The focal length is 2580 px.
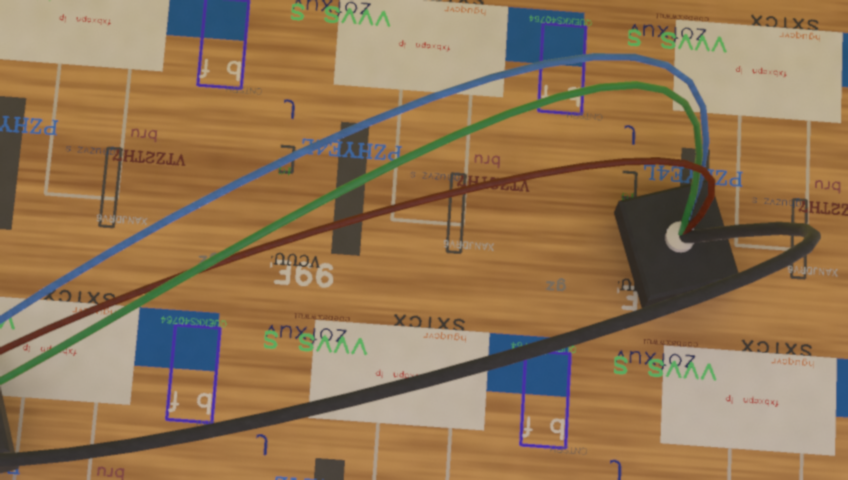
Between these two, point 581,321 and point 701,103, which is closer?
point 701,103

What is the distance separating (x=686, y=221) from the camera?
1.389 m

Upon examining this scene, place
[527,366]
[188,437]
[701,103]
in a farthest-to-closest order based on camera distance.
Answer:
[527,366]
[701,103]
[188,437]

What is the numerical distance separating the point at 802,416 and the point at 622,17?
9.84 inches

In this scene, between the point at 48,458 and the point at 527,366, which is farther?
the point at 527,366

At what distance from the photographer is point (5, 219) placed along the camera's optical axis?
1.418 metres

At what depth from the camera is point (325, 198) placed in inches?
44.59

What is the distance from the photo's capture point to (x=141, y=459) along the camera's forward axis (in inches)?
54.52

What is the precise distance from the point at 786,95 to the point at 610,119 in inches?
4.02

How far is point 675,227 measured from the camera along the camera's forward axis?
1.403 meters

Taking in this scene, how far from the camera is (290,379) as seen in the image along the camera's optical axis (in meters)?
1.401

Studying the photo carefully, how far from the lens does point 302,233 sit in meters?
1.260

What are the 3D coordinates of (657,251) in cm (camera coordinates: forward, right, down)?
(140.4, 12.7, 0.6)

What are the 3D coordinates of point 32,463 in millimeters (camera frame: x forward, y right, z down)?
(1252, -190, 109)

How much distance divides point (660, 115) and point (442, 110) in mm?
123

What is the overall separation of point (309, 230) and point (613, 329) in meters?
0.164

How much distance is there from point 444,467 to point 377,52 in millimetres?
241

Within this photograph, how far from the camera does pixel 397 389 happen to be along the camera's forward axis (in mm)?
1199

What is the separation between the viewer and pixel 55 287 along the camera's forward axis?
118.0 centimetres

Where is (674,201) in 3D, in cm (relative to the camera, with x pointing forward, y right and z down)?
(141.3, 13.7, -2.1)

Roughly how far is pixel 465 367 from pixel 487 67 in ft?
1.003

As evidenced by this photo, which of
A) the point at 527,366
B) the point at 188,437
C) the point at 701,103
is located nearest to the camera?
the point at 188,437
